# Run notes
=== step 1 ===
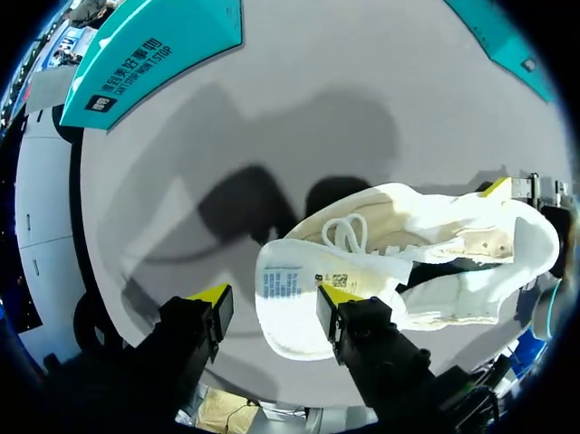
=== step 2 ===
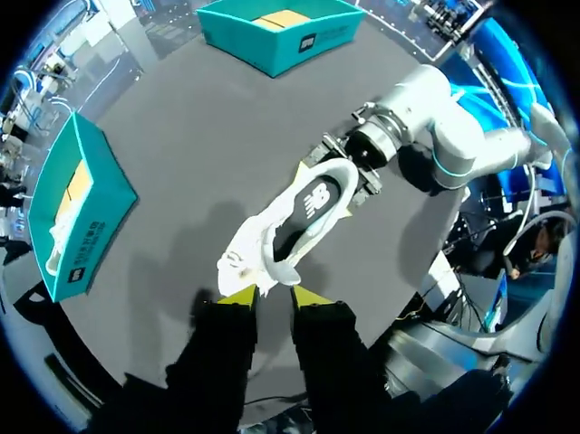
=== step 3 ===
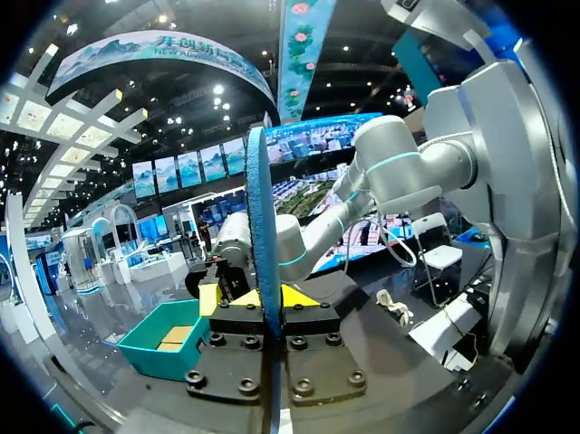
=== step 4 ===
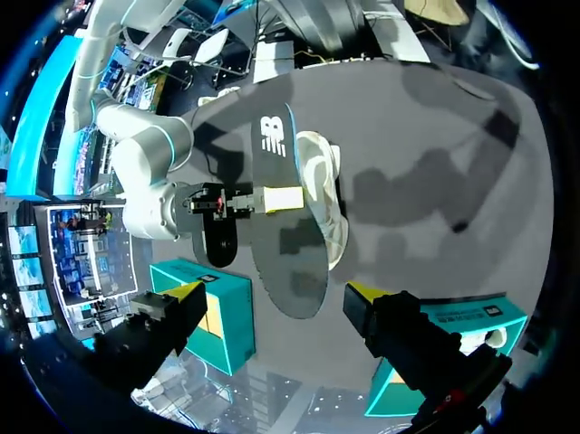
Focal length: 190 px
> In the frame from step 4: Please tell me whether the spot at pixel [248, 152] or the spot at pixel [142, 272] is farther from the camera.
The spot at pixel [142, 272].
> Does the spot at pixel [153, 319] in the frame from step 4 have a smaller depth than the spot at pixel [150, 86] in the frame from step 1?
Yes.
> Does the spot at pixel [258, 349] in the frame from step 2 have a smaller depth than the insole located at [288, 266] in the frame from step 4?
No.
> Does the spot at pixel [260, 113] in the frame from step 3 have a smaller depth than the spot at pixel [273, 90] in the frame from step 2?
No.
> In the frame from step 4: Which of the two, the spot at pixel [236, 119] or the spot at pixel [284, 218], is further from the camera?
The spot at pixel [236, 119].
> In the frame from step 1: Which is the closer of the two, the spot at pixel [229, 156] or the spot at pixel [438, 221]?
The spot at pixel [438, 221].
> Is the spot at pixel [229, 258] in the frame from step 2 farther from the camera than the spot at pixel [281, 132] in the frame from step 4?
Yes.
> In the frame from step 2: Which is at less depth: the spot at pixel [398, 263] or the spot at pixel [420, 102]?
The spot at pixel [420, 102].
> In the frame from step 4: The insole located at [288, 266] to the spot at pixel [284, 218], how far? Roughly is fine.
Around 55mm.
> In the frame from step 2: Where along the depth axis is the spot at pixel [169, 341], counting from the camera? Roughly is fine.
Around 308mm.
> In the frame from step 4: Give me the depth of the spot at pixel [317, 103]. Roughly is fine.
Around 425mm.
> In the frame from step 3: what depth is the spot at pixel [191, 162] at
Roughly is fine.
Around 6065mm.
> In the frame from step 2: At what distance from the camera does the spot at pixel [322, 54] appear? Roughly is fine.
Around 390mm.
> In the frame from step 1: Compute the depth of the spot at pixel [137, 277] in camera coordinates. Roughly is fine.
Around 277mm.
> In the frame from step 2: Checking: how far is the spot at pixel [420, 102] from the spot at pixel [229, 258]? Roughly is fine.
Around 419mm.
